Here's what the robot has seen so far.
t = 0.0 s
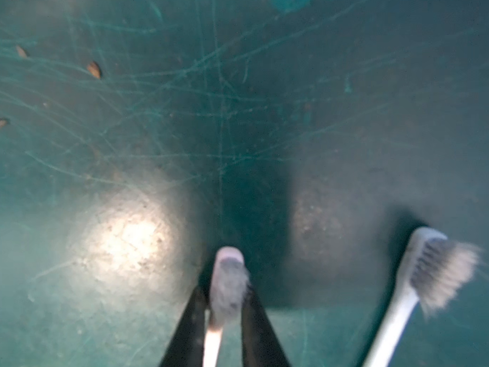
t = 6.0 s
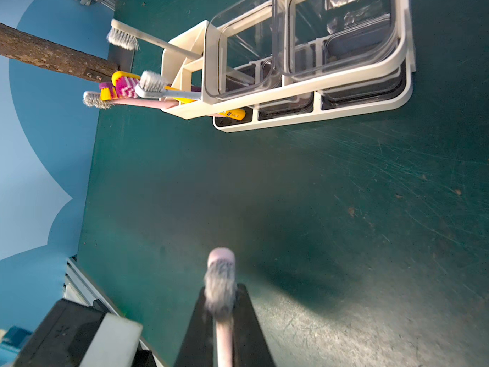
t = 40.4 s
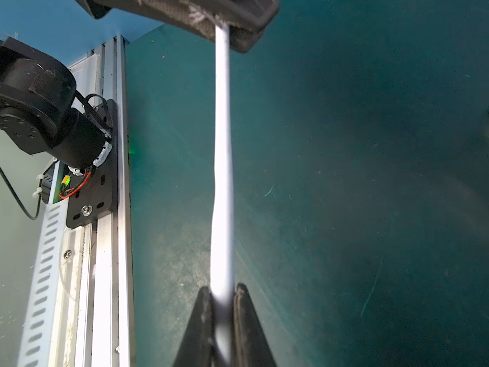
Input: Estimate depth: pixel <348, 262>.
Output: 8.0 inches
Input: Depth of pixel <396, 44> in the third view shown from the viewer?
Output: 11.2 inches
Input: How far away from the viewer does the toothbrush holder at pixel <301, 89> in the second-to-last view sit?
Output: 7.7 inches
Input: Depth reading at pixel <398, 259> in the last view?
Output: 7.8 inches
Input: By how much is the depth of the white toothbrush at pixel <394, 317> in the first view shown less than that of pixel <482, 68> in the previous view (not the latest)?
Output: 4.0 inches
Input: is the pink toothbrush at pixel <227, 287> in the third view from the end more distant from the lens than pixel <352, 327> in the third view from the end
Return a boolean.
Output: false
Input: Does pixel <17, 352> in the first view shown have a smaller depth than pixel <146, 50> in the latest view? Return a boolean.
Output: true
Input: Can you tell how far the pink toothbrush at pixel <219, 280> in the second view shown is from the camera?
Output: 3.3 inches
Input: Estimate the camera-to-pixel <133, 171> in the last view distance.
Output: 11.9 inches
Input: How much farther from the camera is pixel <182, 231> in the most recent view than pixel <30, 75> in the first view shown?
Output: 7.1 inches
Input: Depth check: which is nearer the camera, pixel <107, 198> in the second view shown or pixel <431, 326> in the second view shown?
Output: pixel <431, 326> in the second view shown
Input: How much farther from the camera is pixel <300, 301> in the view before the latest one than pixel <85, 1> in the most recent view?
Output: 6.1 inches
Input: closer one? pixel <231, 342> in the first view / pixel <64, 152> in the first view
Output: pixel <64, 152> in the first view
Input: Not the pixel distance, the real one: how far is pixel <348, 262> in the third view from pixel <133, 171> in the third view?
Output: 10.2 inches
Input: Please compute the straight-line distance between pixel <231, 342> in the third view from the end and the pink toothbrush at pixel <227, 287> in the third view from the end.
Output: 1.4 inches
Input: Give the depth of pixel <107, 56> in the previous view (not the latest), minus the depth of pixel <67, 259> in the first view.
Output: 22.2 inches
